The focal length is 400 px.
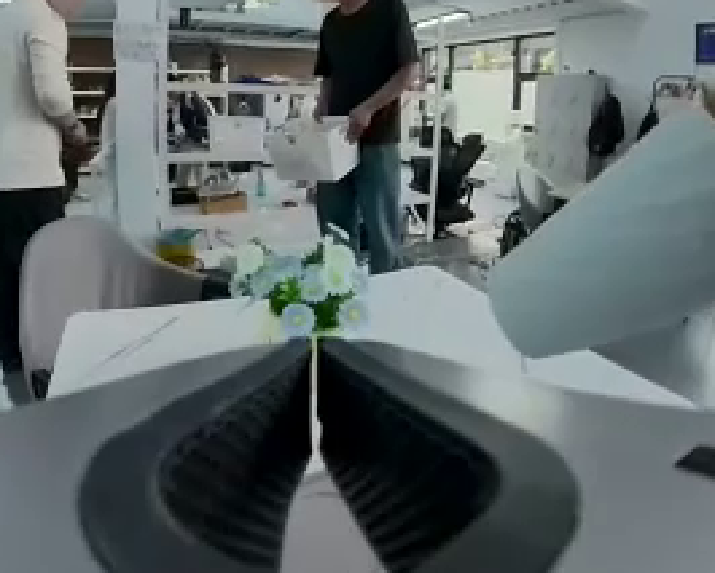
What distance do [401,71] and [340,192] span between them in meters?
0.61

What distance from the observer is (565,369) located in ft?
1.88

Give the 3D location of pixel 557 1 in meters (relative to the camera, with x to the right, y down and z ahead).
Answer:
(2.716, -3.357, 4.055)

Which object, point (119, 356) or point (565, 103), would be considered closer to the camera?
point (119, 356)

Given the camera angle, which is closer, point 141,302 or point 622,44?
point 141,302

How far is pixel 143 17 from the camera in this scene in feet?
5.18

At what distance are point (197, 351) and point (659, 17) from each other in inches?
222.68

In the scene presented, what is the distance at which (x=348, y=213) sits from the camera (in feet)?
6.11

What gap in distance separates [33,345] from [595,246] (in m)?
0.86

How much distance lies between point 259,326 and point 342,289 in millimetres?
248

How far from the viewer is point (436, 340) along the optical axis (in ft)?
2.12

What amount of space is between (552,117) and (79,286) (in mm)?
5465

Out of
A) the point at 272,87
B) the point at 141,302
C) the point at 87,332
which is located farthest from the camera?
the point at 272,87

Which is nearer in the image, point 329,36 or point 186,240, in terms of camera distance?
point 329,36

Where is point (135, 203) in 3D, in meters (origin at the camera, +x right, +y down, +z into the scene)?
(-1.206, -0.394, 1.993)

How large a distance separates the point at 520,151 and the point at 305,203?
154.45 inches

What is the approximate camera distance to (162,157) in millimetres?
2017

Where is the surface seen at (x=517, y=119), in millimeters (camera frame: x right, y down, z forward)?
(2423, -2292, 5469)

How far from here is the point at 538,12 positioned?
438.5cm

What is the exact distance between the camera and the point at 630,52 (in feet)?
12.94

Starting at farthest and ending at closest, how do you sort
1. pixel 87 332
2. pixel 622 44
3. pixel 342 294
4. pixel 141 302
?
pixel 622 44 → pixel 141 302 → pixel 87 332 → pixel 342 294

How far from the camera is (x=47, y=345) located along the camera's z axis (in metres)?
0.69

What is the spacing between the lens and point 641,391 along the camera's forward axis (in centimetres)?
51.8
